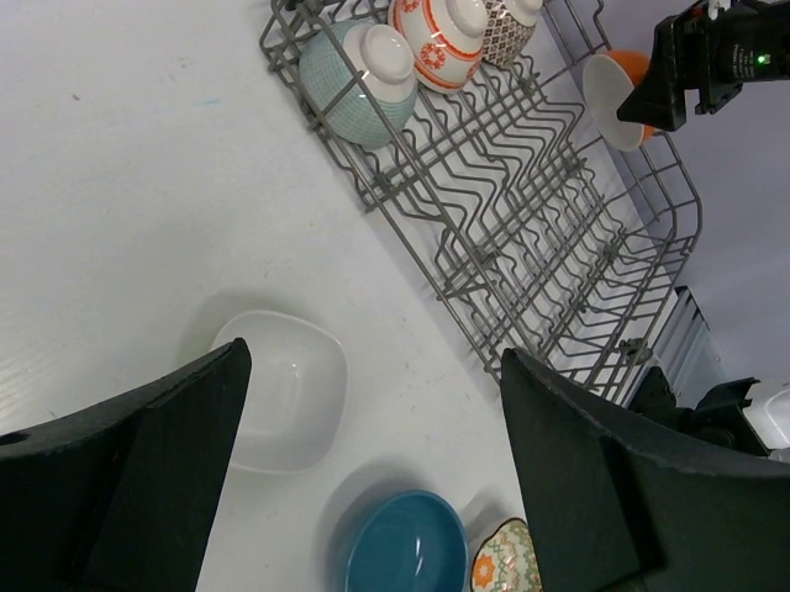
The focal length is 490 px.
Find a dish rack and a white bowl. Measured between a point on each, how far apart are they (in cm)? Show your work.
Dish rack: pixel (556, 259), depth: about 58.4 cm
White bowl: pixel (291, 416), depth: about 36.7 cm
Offset in the image plane: about 30.6 cm
Depth offset = 58.4 - 36.7 = 21.7 cm
Distance = sqrt(offset in the image plane^2 + depth offset^2) = sqrt(30.6^2 + 21.7^2) = 37.5 cm
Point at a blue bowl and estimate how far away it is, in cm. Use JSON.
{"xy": [410, 545], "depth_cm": 40.3}
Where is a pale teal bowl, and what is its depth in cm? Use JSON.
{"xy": [325, 74], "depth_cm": 39.1}
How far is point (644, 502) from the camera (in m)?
0.064
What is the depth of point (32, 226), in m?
0.292
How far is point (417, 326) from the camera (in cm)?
45.2
